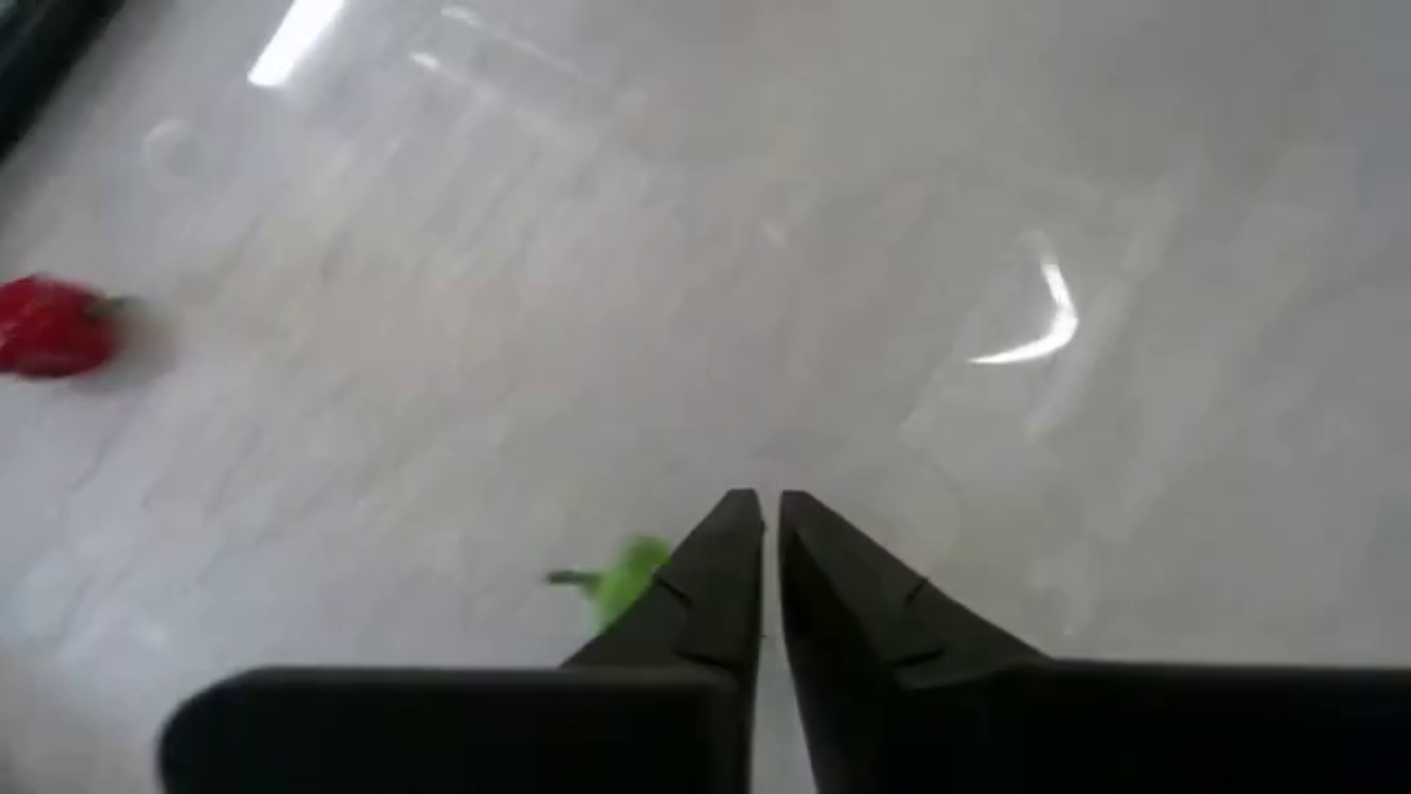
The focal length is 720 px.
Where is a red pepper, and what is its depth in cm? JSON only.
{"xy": [56, 316], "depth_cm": 22.1}
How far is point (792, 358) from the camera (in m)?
0.194
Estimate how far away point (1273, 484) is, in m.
0.167
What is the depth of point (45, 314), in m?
0.219
